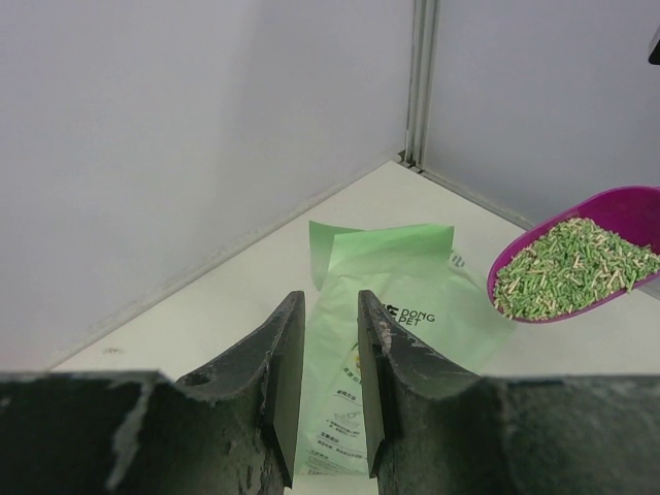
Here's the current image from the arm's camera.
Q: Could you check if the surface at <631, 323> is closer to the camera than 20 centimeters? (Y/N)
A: N
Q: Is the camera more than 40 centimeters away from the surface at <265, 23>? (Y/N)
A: Y
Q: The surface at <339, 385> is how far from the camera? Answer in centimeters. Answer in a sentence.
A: The surface at <339, 385> has a depth from the camera of 35.5 centimeters.
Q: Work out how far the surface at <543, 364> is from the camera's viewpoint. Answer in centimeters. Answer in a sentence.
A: The z-distance from the camera to the surface at <543, 364> is 54.2 centimeters.
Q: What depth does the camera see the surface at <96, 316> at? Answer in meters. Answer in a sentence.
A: The z-distance from the camera to the surface at <96, 316> is 0.595 meters.
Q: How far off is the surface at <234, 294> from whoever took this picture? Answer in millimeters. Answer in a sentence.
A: The surface at <234, 294> has a depth from the camera of 658 millimeters.
